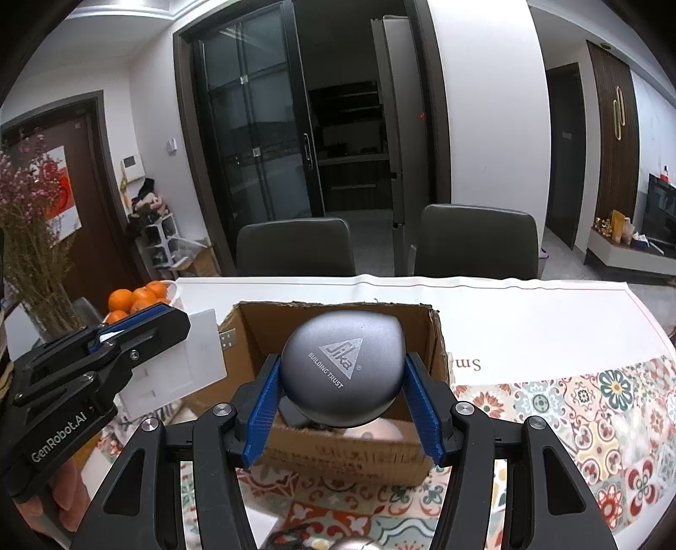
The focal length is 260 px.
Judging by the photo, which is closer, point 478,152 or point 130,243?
point 478,152

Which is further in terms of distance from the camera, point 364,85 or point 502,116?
point 364,85

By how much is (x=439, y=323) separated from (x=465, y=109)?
122.2 centimetres

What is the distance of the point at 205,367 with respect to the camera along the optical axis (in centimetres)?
14.1

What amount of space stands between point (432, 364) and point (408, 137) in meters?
1.398

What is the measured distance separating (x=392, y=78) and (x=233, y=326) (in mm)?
1507

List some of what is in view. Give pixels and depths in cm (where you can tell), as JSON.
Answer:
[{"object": "white plug", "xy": [186, 359], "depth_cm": 13.1}, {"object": "box", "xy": [338, 455], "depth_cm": 17.4}, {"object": "grey rounded Sika case", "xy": [342, 363], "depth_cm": 9.8}, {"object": "patterned cloth", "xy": [591, 405]}]

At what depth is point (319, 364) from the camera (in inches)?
3.88

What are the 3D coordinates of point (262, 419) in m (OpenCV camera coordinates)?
(-0.027, 0.044, 0.078)

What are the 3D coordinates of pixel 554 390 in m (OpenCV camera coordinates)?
(0.318, 0.148, 0.271)

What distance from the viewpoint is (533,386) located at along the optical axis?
290 mm

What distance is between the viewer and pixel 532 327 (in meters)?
0.386

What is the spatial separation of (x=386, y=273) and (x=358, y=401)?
189.6 cm

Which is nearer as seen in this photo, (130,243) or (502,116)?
(502,116)

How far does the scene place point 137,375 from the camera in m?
0.106

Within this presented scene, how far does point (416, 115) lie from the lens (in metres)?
1.156

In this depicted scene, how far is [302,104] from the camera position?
3.721ft

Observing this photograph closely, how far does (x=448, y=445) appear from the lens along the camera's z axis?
0.062m
